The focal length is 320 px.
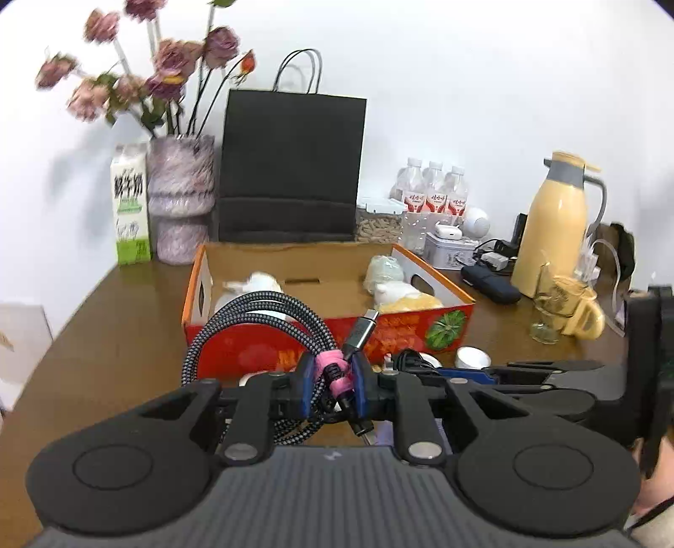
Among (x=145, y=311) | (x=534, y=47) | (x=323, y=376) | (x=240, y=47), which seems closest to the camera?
(x=323, y=376)

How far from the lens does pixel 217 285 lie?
47.4cm

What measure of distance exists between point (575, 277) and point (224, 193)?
90.3 centimetres

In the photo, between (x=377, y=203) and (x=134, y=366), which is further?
(x=377, y=203)

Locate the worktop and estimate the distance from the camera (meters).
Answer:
(105,337), 0.319 meters

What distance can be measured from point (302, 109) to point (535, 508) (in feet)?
1.890

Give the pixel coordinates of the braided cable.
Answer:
[253, 321]

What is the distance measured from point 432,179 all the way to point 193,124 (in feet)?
1.730

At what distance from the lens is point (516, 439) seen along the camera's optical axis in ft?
0.183

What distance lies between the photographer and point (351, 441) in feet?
0.796

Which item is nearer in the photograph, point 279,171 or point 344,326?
point 344,326

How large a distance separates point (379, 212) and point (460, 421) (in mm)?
552

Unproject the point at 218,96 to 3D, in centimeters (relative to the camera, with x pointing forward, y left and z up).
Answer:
(52.1, 23.4, 37.3)

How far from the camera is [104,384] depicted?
0.252 m

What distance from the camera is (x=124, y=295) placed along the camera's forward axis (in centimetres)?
42.1

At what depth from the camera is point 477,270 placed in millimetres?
602

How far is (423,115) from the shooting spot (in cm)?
63.8

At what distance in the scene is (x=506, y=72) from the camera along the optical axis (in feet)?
2.022

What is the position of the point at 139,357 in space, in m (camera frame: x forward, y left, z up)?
(0.303, 0.224, -0.086)
